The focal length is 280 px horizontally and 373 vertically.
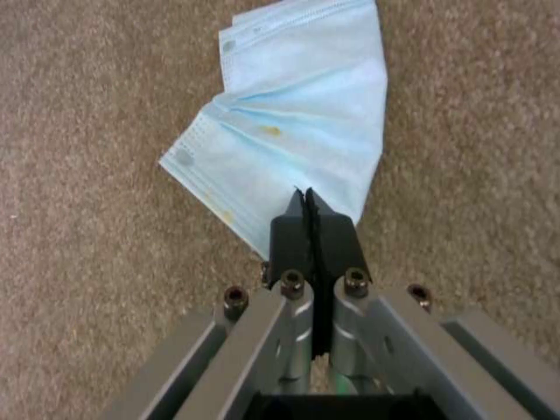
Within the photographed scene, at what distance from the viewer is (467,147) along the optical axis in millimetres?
133

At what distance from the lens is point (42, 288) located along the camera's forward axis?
188 millimetres

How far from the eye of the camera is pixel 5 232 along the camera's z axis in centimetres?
20.4

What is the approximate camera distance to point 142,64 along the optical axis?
0.192 metres

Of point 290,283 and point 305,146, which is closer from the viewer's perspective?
point 290,283

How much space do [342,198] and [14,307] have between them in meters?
0.227

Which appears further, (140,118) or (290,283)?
(140,118)

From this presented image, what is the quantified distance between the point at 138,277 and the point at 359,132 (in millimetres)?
141

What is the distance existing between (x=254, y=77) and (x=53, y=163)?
15.7 centimetres

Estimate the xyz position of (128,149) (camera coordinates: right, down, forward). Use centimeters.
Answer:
(-10.0, -2.9, 18.4)

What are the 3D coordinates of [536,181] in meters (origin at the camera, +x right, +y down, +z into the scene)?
(0.112, -0.009, 0.124)

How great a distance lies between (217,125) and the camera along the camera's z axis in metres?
0.156

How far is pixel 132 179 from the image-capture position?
0.592 ft

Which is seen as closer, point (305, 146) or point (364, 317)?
point (364, 317)

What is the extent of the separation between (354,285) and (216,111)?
0.349 feet

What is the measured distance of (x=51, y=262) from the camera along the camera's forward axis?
18.9cm

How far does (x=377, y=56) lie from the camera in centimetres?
14.3
